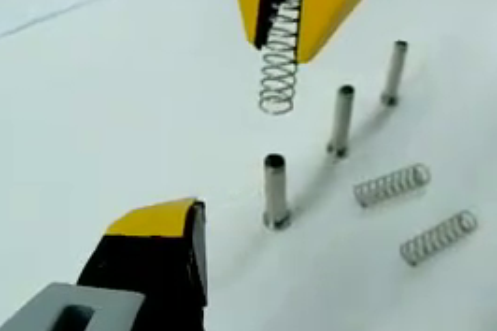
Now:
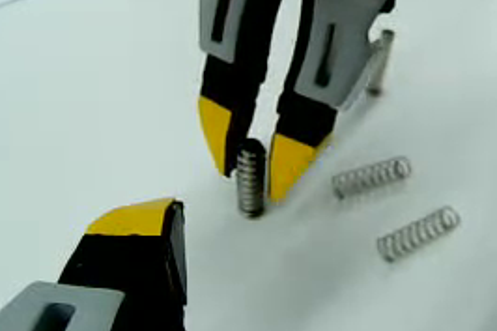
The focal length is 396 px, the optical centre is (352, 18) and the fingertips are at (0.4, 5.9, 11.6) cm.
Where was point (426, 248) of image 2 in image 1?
[447, 251]
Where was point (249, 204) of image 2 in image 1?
[272, 216]
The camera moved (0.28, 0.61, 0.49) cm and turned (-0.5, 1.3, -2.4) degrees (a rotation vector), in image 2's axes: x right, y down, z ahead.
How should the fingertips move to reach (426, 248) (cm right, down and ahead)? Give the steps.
Same point in image 1: (447, 251)
Lens distortion: too large to triangulate
Estimated depth ≈ 21.0 cm
Right of the camera ≈ 4.5 cm
Down from the camera ≈ 14.1 cm
From the fingertips = (right, down, depth) - fingertips = (4.5, 14.1, 21.0) - (0.4, 5.9, 11.6) = (4.1, 8.2, 9.4) cm
Is that point where the fingertips would close? no
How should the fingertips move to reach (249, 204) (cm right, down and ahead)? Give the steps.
Same point in image 1: (272, 216)
Lens distortion: too large to triangulate
Estimated depth ≈ 20.5 cm
Right of the camera ≈ -5.9 cm
Down from the camera ≈ 10.8 cm
From the fingertips = (right, down, depth) - fingertips = (-5.9, 10.8, 20.5) - (0.4, 5.9, 11.6) = (-6.3, 4.9, 8.9) cm
Is that point where the fingertips would close? no
